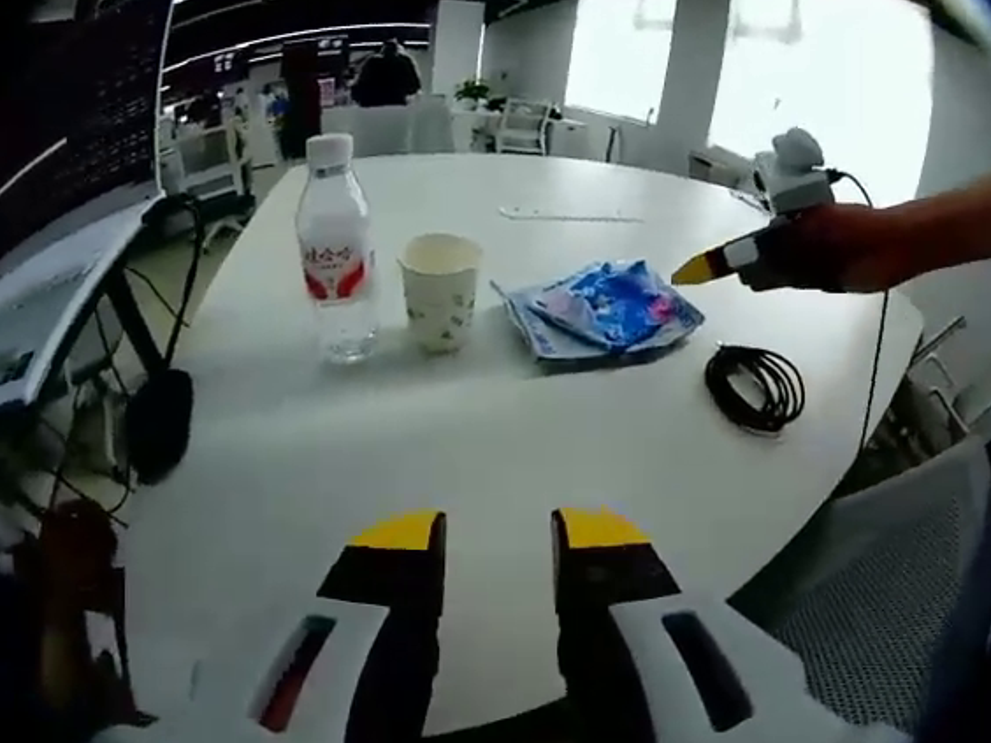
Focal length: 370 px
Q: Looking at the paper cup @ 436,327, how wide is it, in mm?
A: Approximately 53 millimeters
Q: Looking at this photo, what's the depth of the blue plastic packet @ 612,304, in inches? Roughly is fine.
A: Approximately 14 inches
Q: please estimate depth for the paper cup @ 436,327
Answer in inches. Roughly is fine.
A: Approximately 11 inches
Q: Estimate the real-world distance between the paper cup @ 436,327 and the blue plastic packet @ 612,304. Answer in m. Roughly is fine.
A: Approximately 0.18 meters
